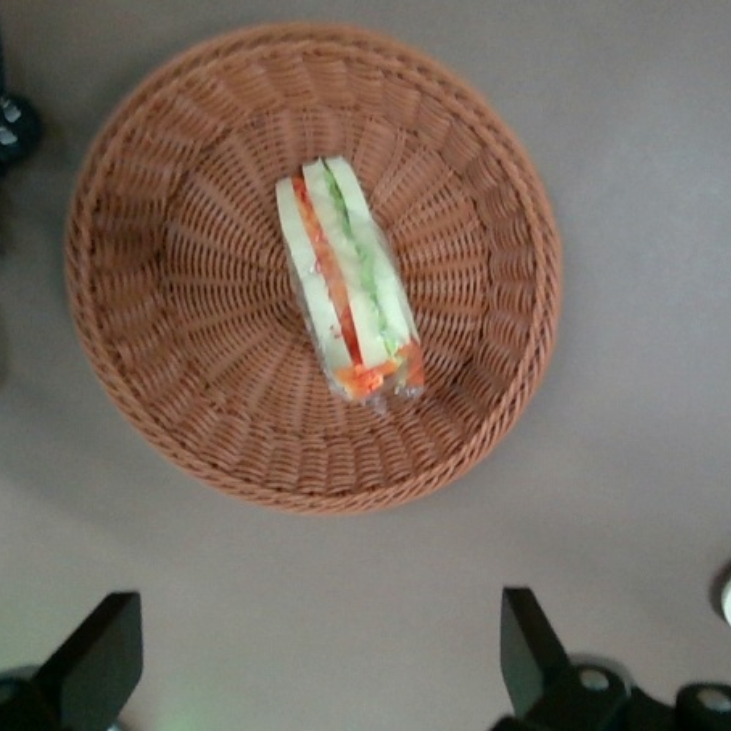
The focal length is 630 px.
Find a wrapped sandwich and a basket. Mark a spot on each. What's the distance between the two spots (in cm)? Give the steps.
Wrapped sandwich: pixel (350, 280), depth ~ 32.1 cm
Basket: pixel (181, 280), depth ~ 40.8 cm
Gap in the image plane ~ 12.0 cm
Depth gap = 40.8 - 32.1 = 8.7 cm
Straight-line distance = sqrt(gap in the image plane**2 + depth gap**2) = sqrt(12.0**2 + 8.7**2) = 14.8 cm
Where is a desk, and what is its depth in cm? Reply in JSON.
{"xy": [730, 166], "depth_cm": 38.9}
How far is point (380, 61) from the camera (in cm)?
33.1
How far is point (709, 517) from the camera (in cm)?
46.3
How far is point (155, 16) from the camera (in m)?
0.37
